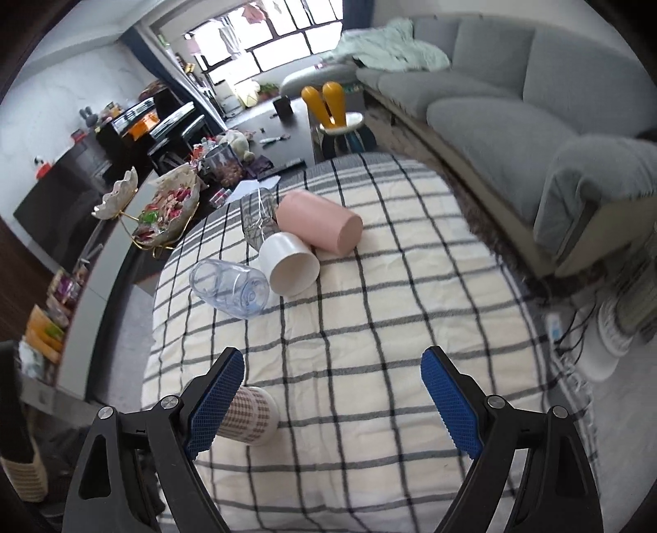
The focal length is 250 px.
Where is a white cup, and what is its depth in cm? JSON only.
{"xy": [290, 267], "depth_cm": 29.9}
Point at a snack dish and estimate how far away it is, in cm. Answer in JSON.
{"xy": [164, 213], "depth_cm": 63.7}
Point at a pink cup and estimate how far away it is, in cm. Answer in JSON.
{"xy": [318, 226], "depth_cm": 31.5}
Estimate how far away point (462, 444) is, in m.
0.060
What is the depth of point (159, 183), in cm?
70.2
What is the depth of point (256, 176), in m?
0.738
